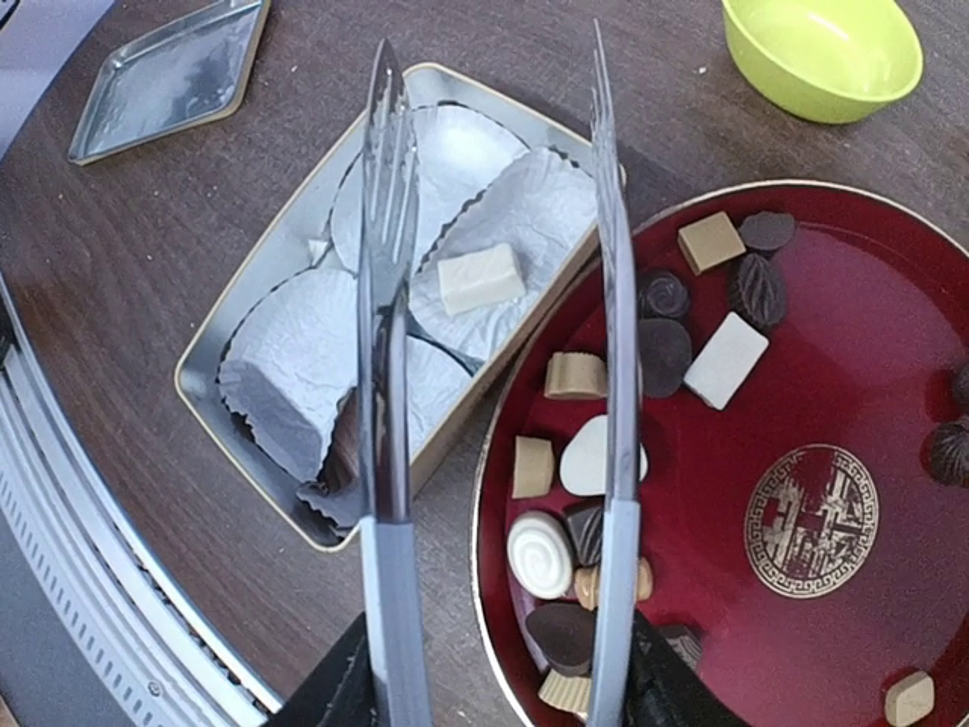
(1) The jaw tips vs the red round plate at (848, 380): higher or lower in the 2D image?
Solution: lower
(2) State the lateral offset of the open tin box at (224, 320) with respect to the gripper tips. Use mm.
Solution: 126 mm left
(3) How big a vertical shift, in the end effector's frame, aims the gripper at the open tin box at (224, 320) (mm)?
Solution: 17 mm up
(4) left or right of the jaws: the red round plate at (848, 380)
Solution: right
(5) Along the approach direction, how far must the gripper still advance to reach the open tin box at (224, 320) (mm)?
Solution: approx. 142 mm
